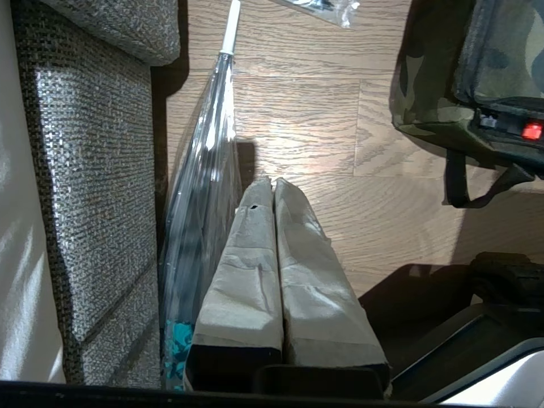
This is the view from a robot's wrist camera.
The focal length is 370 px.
The bag located at column 502, row 73 is at a depth of 362 millimeters.
The distance from the camera to the spot at pixel column 244, row 62 is 507 millimeters.
The spot at pixel column 394, row 234 has a depth from the camera of 562 millimeters.
Out of the spot at pixel column 361, row 163 and the spot at pixel column 150, row 210, the one further from the camera is the spot at pixel column 361, row 163.
Taking depth into account, the bag located at column 502, row 73 and the spot at pixel column 483, row 59 are 22 millimeters apart.
Seen from the camera, the spot at pixel column 458, row 204 lies further off than the spot at pixel column 483, row 59 by about 175 millimeters.
distance from the spot at pixel column 458, row 204 to the spot at pixel column 218, row 160 is roughly 337 millimeters
